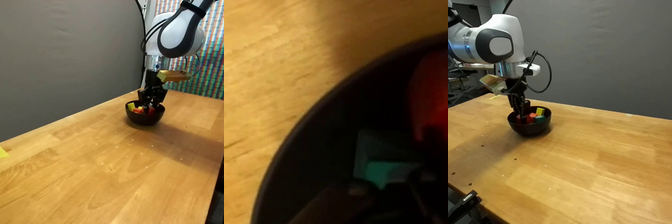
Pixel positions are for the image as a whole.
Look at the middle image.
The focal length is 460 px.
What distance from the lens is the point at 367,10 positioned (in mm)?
197

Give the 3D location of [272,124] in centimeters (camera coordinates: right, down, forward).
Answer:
(-2.8, 0.6, 22.1)

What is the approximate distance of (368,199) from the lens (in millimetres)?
114

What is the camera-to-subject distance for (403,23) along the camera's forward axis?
197 mm

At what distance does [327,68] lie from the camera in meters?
0.208

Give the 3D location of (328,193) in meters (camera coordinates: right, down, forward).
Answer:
(-0.002, 0.021, 0.118)

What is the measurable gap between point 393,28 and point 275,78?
0.187 feet

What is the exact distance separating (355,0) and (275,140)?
0.075 meters

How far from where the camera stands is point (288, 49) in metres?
0.207

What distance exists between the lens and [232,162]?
0.754ft

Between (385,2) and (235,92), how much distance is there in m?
0.077

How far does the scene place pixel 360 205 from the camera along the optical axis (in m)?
0.112

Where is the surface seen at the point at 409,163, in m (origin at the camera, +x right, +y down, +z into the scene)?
(0.027, 0.019, 0.168)

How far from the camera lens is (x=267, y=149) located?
0.226 meters

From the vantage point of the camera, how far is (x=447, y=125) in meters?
0.150

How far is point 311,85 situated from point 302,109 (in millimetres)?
12
